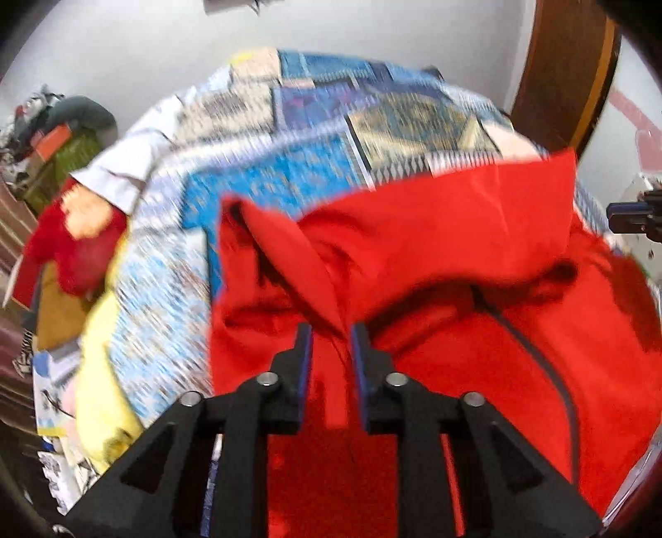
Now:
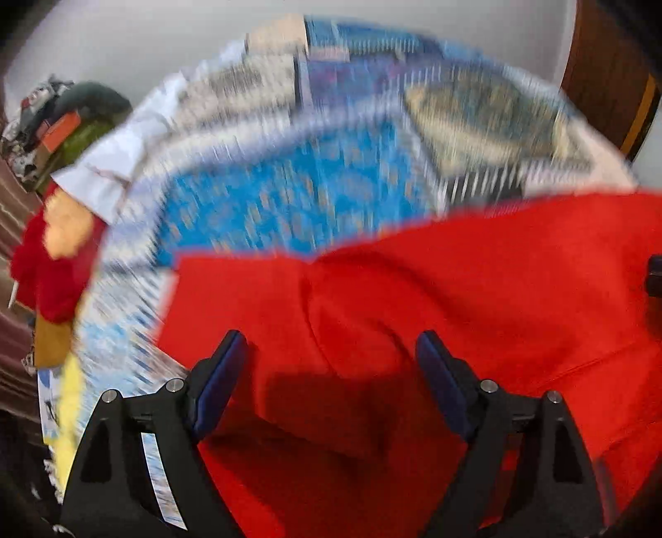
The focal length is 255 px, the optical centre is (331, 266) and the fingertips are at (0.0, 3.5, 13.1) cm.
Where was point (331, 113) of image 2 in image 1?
[299, 132]
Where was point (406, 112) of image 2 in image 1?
[349, 129]
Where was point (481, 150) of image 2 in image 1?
[400, 148]
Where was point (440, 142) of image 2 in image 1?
[371, 145]
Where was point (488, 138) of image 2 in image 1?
[406, 139]
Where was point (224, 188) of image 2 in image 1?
[226, 182]
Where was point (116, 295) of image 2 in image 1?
[153, 243]
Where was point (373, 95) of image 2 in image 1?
[327, 119]
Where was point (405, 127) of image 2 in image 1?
[348, 139]
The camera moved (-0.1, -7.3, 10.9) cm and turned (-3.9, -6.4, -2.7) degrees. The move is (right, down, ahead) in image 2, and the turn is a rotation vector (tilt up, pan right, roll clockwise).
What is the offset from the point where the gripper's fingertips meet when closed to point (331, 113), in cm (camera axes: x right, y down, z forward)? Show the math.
Match in image 1: (299, 132)
Lens distortion: too large to triangulate
Estimated depth ~ 24.0 cm
Right of the camera ~ 0.0 cm
Down from the camera ~ -16.6 cm
From the fingertips = (right, down, depth) - fingertips = (0.0, -16.6, 24.0) - (0.0, 3.5, 13.1) = (0.0, -20.1, 10.9) cm
Between the fingers? no
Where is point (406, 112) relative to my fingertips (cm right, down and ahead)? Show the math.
Match in image 1: (349, 129)
Lens distortion: too large to triangulate
Estimated depth ~ 21.9 cm
Right of the camera ~ 7.6 cm
Down from the camera ~ -15.8 cm
From the fingertips = (right, down, depth) - fingertips = (7.6, -15.8, 21.9) - (0.0, 3.5, 13.1) = (7.6, -19.3, 8.8) cm
Between the fingers? no
